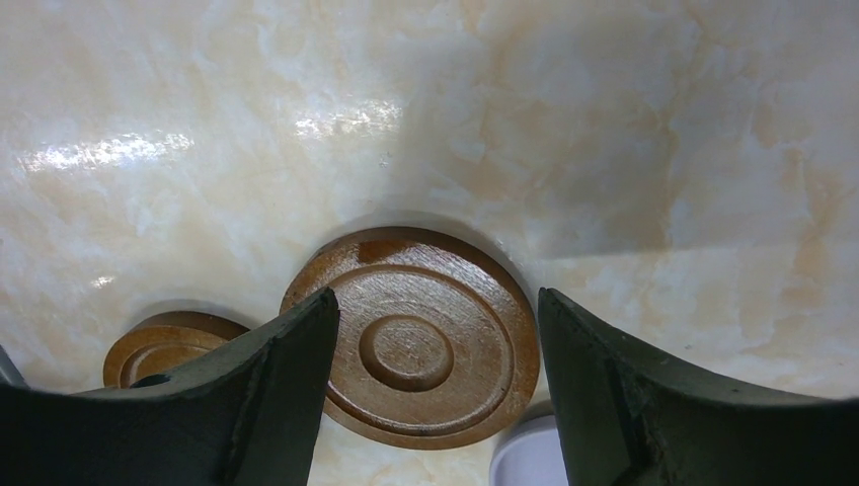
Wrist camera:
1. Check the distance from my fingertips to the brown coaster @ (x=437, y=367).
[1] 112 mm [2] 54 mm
[2] 54 mm
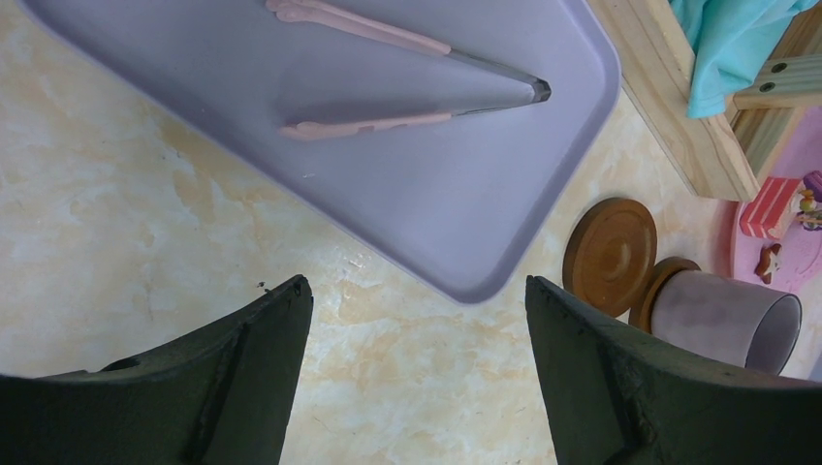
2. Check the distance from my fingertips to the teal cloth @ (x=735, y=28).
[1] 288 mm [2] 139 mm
[1] 288 mm
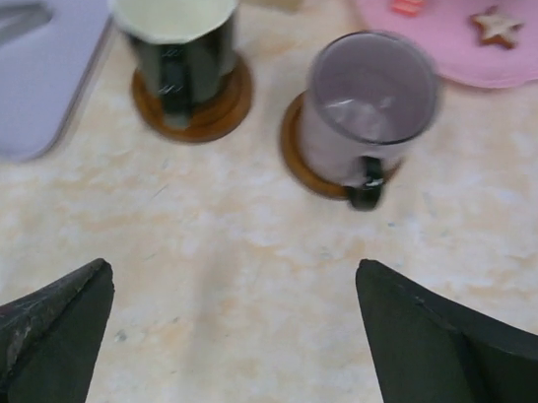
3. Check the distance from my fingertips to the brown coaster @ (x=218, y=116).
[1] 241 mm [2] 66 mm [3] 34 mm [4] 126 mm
[1] 241 mm
